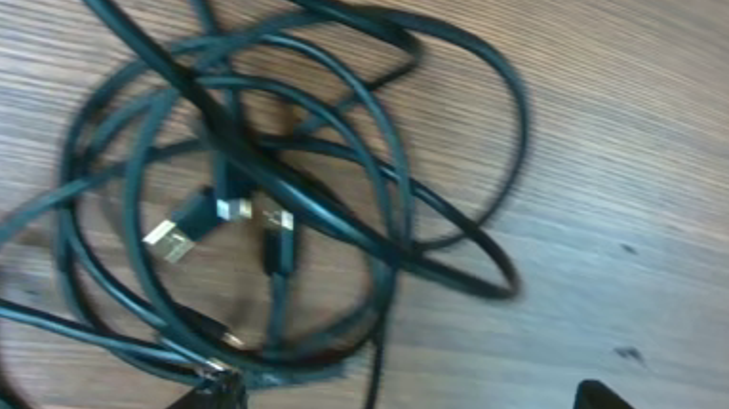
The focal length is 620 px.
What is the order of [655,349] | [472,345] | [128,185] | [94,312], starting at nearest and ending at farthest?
1. [128,185]
2. [94,312]
3. [472,345]
4. [655,349]

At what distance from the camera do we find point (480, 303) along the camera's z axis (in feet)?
0.999

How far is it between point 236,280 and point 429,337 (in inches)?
3.80

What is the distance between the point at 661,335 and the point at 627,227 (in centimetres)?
7.3

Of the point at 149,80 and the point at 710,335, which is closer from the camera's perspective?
the point at 149,80

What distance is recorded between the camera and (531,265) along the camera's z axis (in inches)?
12.14

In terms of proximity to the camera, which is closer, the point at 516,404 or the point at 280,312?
the point at 280,312

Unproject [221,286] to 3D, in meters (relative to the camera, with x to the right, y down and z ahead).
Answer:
(-0.060, 0.035, 0.268)

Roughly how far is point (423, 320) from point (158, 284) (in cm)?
12.4

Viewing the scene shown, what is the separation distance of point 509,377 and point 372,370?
0.076 meters

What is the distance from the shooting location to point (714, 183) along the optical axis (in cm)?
33.0

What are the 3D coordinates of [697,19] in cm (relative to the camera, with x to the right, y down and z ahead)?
(17.5, -9.7, 30.7)

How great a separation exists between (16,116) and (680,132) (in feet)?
1.012

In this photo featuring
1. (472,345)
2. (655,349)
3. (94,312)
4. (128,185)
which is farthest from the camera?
(655,349)

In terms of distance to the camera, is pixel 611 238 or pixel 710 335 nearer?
pixel 611 238

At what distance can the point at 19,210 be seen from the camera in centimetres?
24.1

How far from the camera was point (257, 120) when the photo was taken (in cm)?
25.9

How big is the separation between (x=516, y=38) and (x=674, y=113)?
10.3cm

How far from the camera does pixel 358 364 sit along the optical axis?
29.3 centimetres

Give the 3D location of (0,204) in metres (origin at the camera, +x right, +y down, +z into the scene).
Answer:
(-0.134, 0.000, 0.240)

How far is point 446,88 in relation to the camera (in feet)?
0.911

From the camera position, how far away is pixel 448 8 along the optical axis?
0.888ft

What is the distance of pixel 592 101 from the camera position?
11.79 inches
